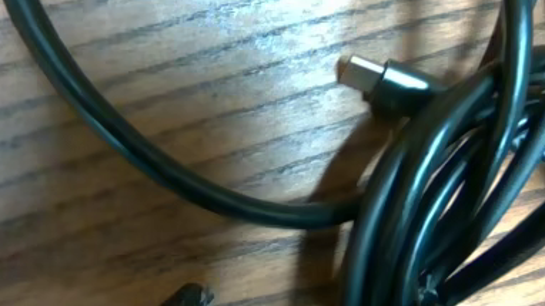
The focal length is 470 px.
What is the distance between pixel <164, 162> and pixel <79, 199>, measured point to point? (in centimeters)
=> 1.8 cm.
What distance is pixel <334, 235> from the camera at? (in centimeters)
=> 10.4 cm.
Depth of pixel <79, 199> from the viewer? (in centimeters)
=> 9.4 cm.
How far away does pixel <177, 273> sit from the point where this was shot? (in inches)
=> 3.9 in.
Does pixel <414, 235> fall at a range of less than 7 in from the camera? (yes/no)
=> Yes.
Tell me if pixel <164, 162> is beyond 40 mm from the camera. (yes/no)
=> Yes.
